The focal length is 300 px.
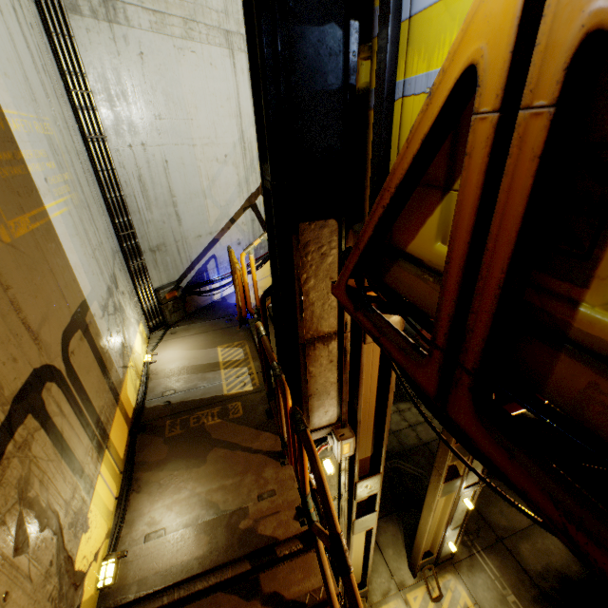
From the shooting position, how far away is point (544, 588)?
22.9 feet

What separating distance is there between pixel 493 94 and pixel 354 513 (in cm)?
567

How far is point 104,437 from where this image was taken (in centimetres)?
329

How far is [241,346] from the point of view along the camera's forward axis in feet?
18.3

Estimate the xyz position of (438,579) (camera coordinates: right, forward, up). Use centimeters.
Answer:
(318, 718, -652)

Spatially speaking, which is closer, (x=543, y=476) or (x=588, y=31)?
(x=588, y=31)

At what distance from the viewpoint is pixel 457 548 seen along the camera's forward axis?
7703 mm

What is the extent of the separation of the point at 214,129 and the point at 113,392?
5.23m

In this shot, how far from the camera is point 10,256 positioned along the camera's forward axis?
235 centimetres

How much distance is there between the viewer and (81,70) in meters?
4.25

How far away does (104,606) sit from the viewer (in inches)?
98.3

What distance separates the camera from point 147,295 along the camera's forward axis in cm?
585

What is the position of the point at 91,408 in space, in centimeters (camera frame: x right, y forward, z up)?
(-219, 313, -107)

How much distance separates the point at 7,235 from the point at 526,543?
11665 mm

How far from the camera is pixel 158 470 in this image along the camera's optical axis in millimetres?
3518

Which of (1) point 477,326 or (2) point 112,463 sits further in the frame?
(2) point 112,463

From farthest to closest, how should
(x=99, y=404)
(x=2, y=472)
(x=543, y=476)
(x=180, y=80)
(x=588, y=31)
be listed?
(x=180, y=80) > (x=99, y=404) > (x=2, y=472) > (x=543, y=476) > (x=588, y=31)

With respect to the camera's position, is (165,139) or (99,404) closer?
(99,404)

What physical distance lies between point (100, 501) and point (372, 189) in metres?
3.68

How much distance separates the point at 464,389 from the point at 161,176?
604 cm

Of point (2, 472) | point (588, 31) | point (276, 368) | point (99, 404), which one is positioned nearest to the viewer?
point (588, 31)

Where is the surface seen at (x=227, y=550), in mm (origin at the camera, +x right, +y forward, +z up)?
(-704, 2799, -2270)

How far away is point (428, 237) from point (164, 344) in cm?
548
